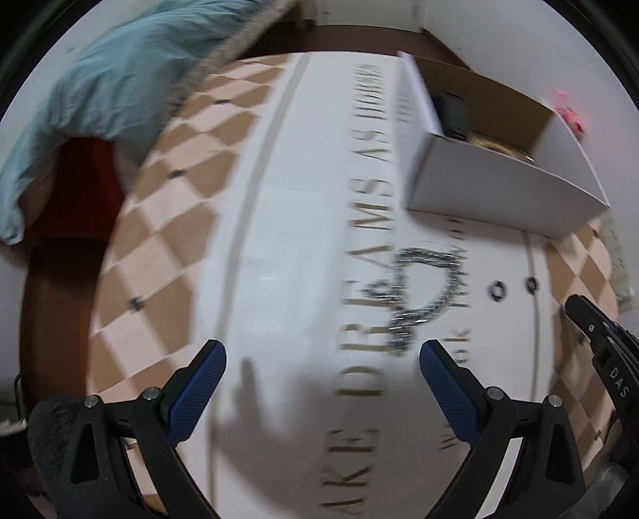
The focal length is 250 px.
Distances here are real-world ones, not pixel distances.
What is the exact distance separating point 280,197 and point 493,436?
0.583 ft

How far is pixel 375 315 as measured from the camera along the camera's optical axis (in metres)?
0.141

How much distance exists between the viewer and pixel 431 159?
111mm

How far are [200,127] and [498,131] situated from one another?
31.8 centimetres

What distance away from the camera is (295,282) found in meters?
0.149

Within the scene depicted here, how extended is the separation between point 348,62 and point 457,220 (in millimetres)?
268

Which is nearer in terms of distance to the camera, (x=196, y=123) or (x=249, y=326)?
(x=249, y=326)

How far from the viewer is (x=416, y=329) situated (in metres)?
0.136

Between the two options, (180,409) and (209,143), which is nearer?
(180,409)

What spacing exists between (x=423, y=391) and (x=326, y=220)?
0.414 ft

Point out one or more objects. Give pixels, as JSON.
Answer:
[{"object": "silver chain bracelet", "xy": [423, 291]}]

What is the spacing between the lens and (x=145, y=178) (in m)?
0.191

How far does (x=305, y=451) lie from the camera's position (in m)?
0.116

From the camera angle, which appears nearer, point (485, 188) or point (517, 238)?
point (485, 188)

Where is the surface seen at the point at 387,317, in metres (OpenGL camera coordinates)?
(0.040, -0.028, -0.140)

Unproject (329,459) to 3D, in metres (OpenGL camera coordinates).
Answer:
(0.005, -0.111, -0.113)

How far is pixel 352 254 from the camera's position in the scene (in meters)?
0.153

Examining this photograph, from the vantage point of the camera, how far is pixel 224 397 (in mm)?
128
